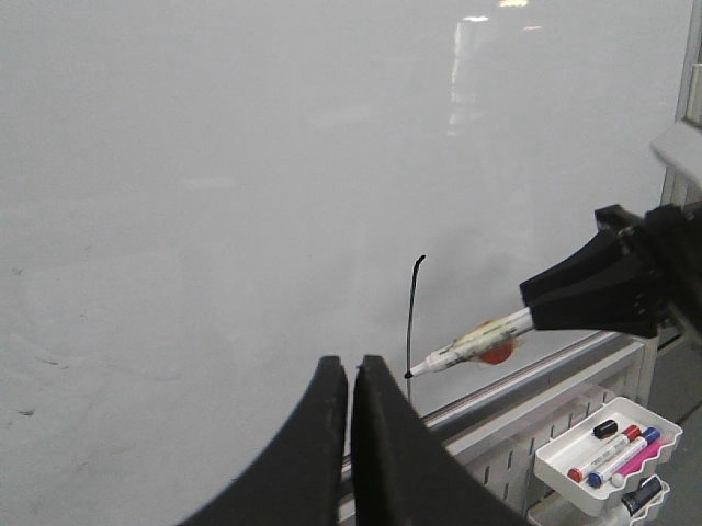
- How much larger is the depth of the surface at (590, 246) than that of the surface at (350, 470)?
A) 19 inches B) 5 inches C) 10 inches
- C)
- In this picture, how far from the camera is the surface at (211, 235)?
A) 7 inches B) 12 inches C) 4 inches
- B)
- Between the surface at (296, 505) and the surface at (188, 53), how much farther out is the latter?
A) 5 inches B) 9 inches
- B)
